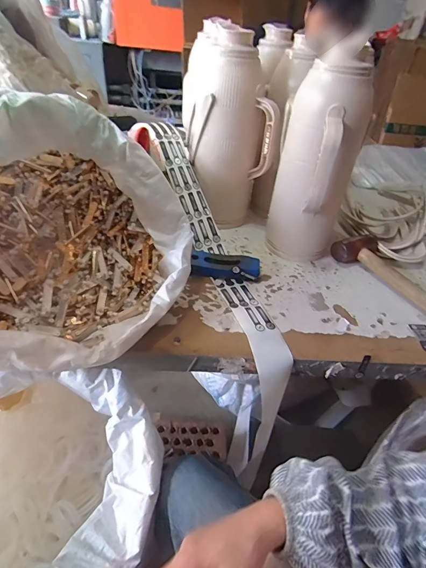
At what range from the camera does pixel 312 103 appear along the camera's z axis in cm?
53.3

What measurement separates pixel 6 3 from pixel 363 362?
1.842 meters

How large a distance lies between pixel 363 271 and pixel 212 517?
0.510 metres

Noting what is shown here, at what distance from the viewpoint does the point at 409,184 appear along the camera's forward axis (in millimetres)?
1048

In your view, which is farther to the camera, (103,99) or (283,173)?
(103,99)

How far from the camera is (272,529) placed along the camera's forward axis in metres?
0.290

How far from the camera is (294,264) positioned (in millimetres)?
666

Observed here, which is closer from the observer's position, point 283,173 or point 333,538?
point 333,538

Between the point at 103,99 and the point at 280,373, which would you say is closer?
the point at 280,373

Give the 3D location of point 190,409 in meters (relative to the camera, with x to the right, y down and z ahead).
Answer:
(-0.082, 0.459, 1.202)

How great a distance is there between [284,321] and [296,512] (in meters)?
0.282

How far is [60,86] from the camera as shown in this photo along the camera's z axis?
1253 millimetres

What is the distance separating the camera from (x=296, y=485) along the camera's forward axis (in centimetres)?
31.9

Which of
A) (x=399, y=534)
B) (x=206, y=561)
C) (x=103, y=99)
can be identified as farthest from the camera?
(x=103, y=99)

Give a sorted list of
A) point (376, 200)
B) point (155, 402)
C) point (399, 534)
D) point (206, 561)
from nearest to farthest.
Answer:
1. point (206, 561)
2. point (399, 534)
3. point (376, 200)
4. point (155, 402)

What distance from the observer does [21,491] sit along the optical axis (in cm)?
48.7

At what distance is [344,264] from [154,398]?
2.820 feet

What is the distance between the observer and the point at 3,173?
1.771ft

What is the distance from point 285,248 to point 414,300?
25.3cm

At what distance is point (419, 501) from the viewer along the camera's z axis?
1.027 feet

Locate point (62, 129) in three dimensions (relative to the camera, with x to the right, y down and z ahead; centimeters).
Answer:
(-19.7, -20.2, 43.2)

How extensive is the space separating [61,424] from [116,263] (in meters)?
0.303

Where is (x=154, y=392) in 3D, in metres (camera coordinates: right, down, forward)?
(-0.219, 0.404, 1.220)
